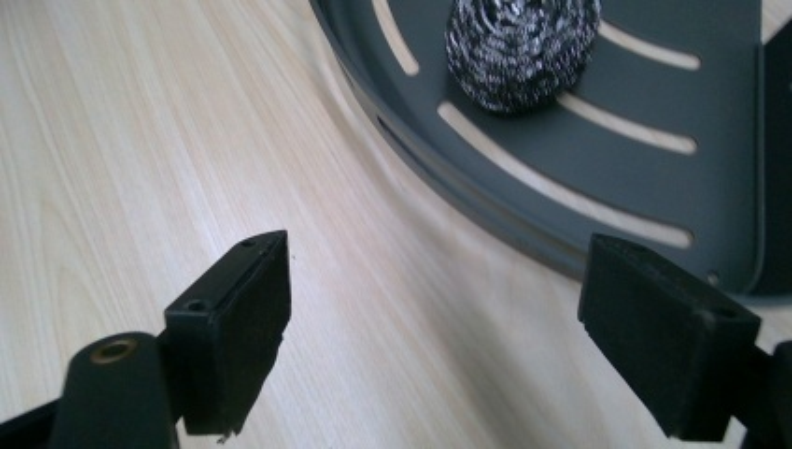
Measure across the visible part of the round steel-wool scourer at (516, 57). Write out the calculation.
Real span ≈ 5.4 cm
Endpoints: (449, 57), (589, 57)
Apparent span = 589 - 449 = 140 px
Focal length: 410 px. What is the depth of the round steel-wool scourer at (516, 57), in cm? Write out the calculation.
Distance from the camera = focal length × real span / apparent span = 410 × 5.4 / 140 = 15.8 cm
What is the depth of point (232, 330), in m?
0.070
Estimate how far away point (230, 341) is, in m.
0.069
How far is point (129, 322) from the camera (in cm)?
18.5
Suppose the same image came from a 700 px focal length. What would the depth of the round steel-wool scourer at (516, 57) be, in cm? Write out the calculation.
Distance from the camera = focal length × real span / apparent span = 700 × 5.4 / 140 = 27.0 cm
